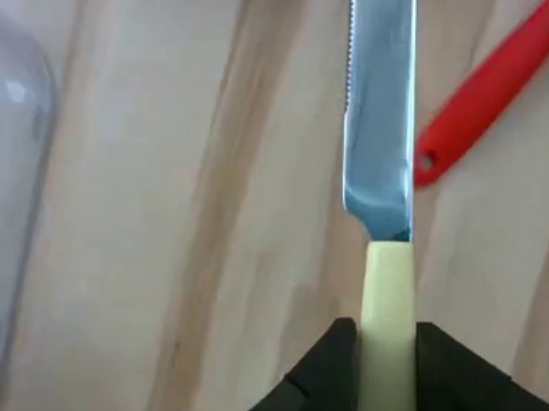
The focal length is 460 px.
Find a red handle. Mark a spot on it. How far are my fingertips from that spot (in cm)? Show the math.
Where the fingertips would meet: at (383, 341), depth ≈ 11.0 cm
Red handle: at (474, 107), depth ≈ 15.9 cm
Ahead = object depth - fingertip depth = 15.9 - 11.0 = 4.9 cm
Right of the fingertips ≈ 3.6 cm
Down from the fingertips ≈ -7.2 cm
Distance = √(ahead² + right² + down²) = √(4.9² + 3.6² + (-7.2)²) = 9.4 cm
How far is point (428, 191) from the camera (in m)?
0.173
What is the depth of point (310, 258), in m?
0.175
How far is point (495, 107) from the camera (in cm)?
16.0
